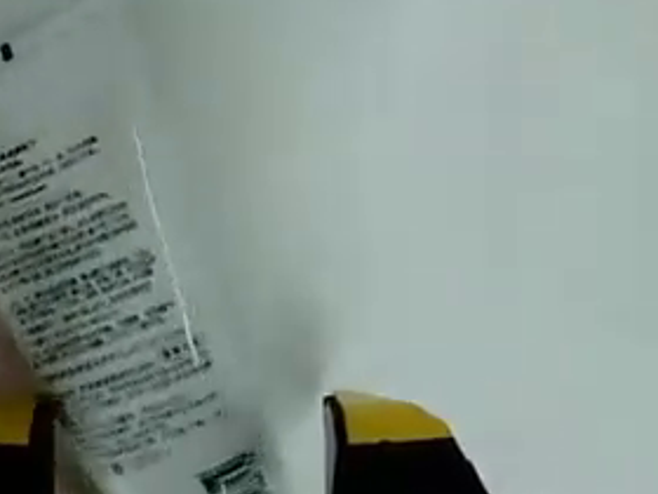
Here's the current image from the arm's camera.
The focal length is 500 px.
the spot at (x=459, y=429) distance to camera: 0.162 m.
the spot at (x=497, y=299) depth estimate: 0.158 m.
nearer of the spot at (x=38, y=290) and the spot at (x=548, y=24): The spot at (x=38, y=290).
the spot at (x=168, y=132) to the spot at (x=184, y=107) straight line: 0.008 m.
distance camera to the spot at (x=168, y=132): 0.118 m.
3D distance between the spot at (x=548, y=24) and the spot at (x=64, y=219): 0.168 m.
